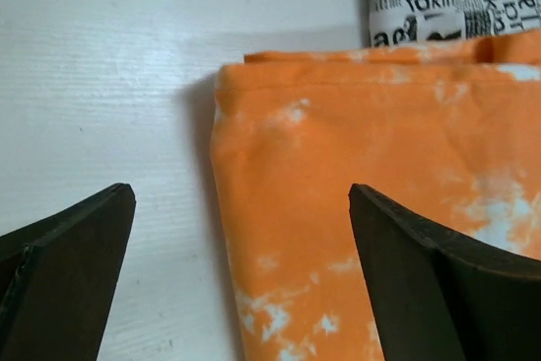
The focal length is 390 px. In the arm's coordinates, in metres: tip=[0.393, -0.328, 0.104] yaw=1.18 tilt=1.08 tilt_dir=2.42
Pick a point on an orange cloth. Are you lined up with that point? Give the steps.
Orange cloth: pixel (438, 123)
Where the gripper would land if lowered straight down: (165, 190)
Offset right in the image ~ 0.167 m
Offset up in the image ~ 0.044 m
Image right, in the arm's axes = (cos(yaw), sin(yaw)) = (cos(1.18), sin(1.18)) = (0.381, 0.925)
Image up, in the arm's axes = (-sin(yaw), cos(yaw)) = (-0.925, 0.381)
Move = offset right * image right + offset up * image up = 0.167 * (0.381, 0.925) + 0.044 * (-0.925, 0.381) = (0.023, 0.171) m
Goal = tip + move = (0.393, -0.328) + (0.023, 0.171) = (0.416, -0.157) m
Distance to move = sqrt(0.023**2 + 0.171**2) = 0.173 m
Lined up (within 0.02 m)? 0.173 >= 0.02, so no
